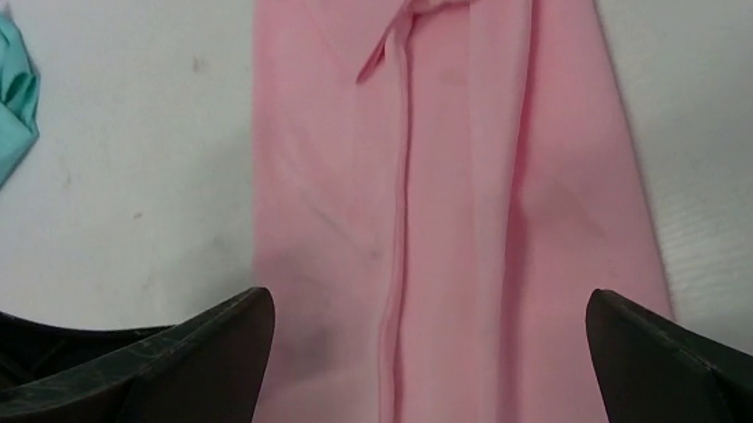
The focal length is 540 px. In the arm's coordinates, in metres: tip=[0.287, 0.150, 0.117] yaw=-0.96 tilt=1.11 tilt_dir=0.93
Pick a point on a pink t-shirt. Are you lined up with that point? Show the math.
Pink t-shirt: pixel (447, 173)
Spot straight below the gripper: (559, 298)
Gap right in the picture ≈ -0.058 m
Gap up in the picture ≈ 0.065 m
Picture right, in the arm's axes = (cos(yaw), sin(yaw)) = (cos(-0.96), sin(-0.96)) = (0.574, -0.819)
Picture up, in the arm's axes = (-sin(yaw), cos(yaw)) = (0.819, 0.574)
Move = gap right × picture right + gap up × picture up = -0.058 × (0.574, -0.819) + 0.065 × (0.819, 0.574) = (0.020, 0.085) m
New position = tip + move = (0.287, 0.150) + (0.020, 0.085) = (0.307, 0.235) m
Length of the move = √(0.020² + 0.085²) = 0.087 m
Lined up (within 0.02 m)? 0.087 ≥ 0.02, so no
